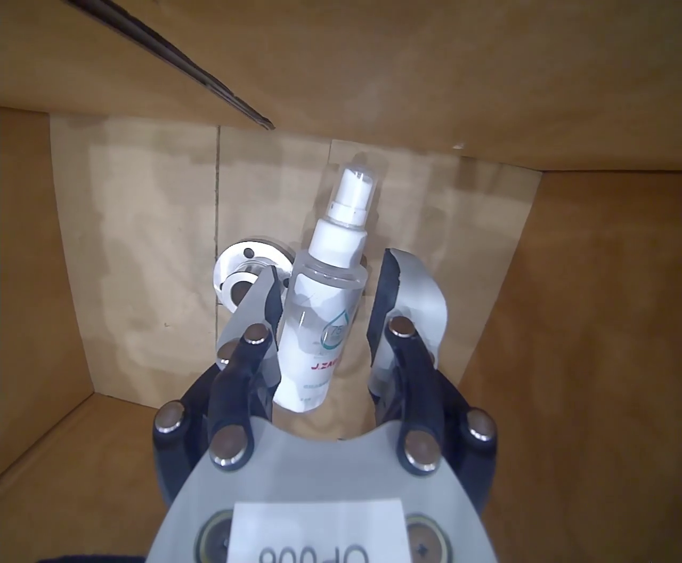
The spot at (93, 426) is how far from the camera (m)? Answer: 0.194
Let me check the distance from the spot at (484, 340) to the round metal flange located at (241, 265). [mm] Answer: 173
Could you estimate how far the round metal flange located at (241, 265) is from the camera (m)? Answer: 0.158
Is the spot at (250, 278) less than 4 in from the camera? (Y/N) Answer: N
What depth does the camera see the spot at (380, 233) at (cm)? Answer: 15.9
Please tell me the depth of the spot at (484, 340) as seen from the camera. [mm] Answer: 176
